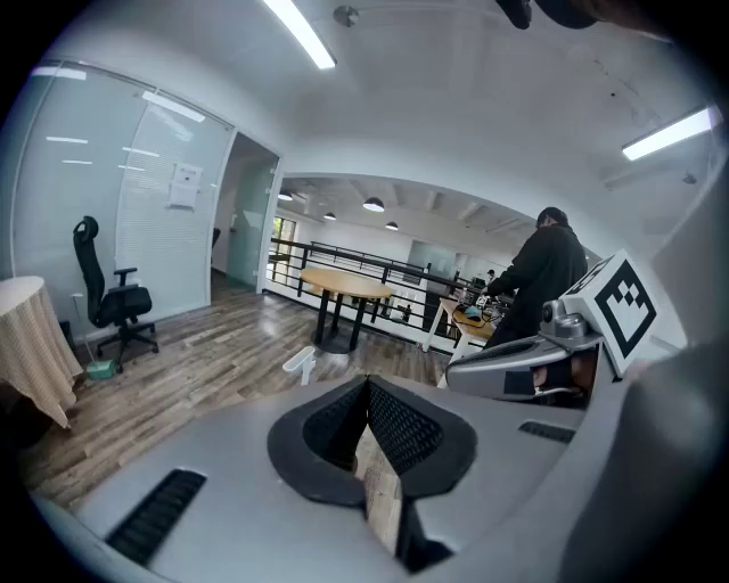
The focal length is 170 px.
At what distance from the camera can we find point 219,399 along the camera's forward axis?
83.6 cm

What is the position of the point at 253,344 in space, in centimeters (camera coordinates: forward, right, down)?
(149.2, -110.8, 52.1)

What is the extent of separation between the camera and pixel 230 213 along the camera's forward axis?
2.618 metres

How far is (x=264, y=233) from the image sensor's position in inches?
99.00

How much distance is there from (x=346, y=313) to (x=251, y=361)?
1560 mm

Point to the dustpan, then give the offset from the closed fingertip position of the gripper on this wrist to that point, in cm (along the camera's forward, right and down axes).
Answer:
(299, 366), offset (26.4, -16.5, 12.2)

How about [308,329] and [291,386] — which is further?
[308,329]

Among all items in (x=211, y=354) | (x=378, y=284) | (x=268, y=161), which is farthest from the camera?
(x=268, y=161)

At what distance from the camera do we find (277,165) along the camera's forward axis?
2259mm

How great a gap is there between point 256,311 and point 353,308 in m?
1.476

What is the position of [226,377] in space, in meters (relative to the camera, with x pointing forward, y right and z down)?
(1.023, -1.065, 0.656)

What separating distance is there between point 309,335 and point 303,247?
149.3 centimetres

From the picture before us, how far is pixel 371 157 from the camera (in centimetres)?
208.2

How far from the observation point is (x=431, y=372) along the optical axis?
1763mm

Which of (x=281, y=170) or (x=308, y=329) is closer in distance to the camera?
(x=308, y=329)

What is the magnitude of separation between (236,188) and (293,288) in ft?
7.406

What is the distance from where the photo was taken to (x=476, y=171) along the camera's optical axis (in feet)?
5.854

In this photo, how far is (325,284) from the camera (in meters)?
1.420
